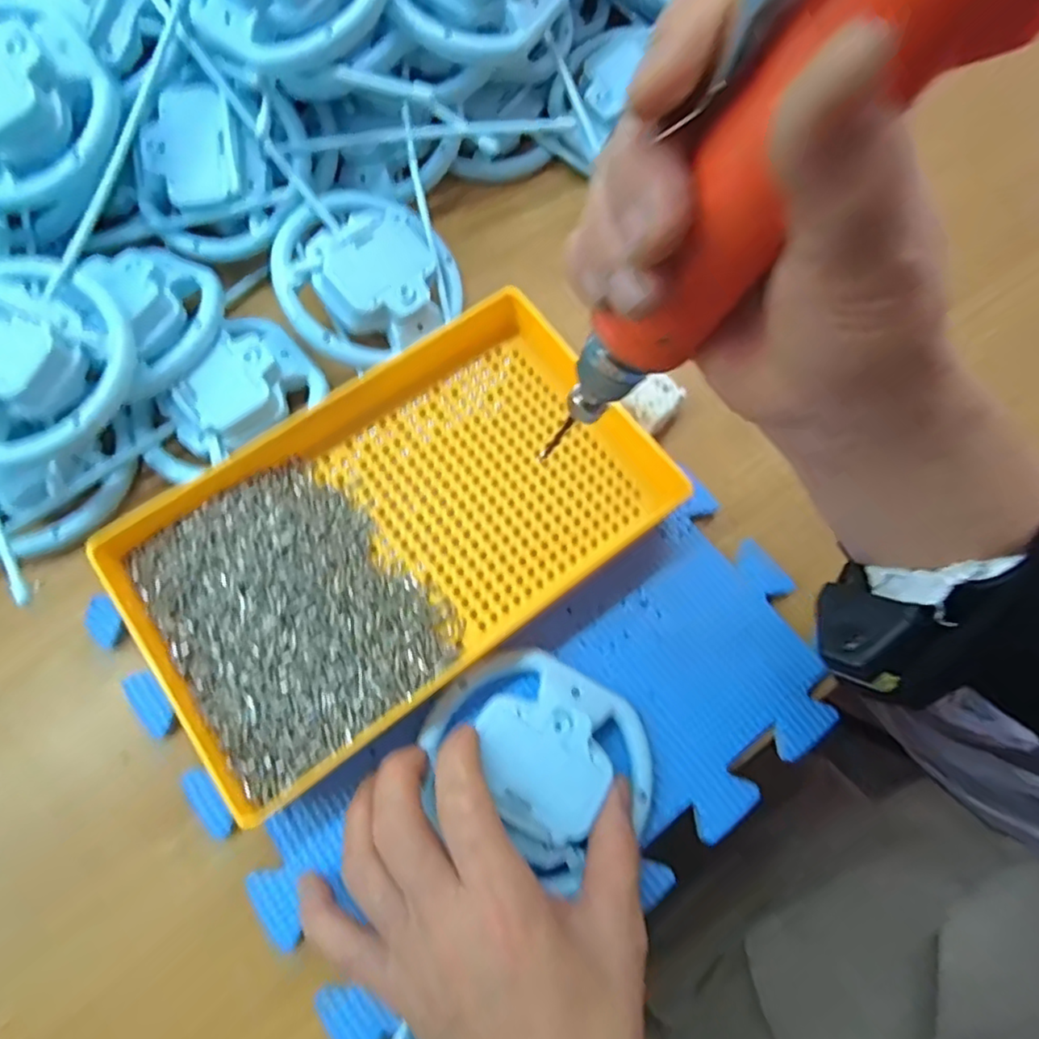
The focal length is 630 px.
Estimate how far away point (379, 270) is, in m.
0.335
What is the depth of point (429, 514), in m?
0.296
